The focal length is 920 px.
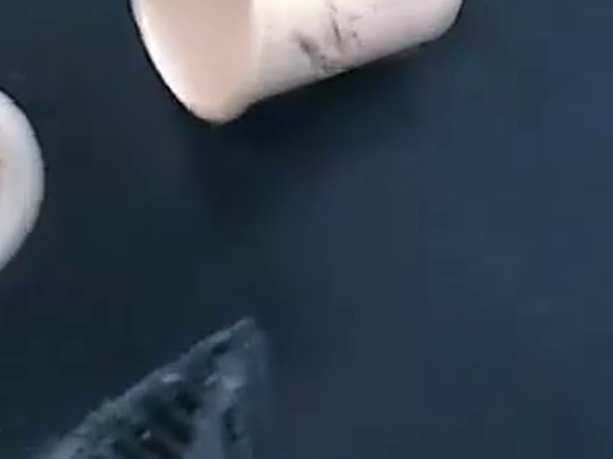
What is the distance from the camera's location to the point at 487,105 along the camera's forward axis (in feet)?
1.14

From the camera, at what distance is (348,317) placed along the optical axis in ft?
1.03

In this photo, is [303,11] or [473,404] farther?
[473,404]

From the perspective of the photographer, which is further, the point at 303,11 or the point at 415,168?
the point at 415,168

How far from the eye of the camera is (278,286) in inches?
12.07

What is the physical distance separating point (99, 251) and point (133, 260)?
0.035 ft

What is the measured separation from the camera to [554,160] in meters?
0.35

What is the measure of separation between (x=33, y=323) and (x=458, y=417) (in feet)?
0.48

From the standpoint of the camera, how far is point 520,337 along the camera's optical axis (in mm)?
335

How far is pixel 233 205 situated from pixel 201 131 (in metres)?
0.03

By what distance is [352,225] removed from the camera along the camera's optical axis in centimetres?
31.9

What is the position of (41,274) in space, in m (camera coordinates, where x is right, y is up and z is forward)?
(-0.079, -0.013, 0.282)

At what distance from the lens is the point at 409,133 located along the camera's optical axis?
1.095 feet

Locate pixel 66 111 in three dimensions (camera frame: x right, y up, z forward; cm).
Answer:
(-7.5, 3.7, 29.6)

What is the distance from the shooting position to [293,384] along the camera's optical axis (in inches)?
11.92

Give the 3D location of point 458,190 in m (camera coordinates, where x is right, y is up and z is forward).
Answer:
(0.056, 0.014, 0.337)

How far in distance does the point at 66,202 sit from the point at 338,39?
0.319 ft

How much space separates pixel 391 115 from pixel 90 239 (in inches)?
4.53

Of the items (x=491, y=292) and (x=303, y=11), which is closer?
(x=303, y=11)

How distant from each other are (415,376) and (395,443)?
0.02 meters

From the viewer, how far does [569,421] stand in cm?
33.7
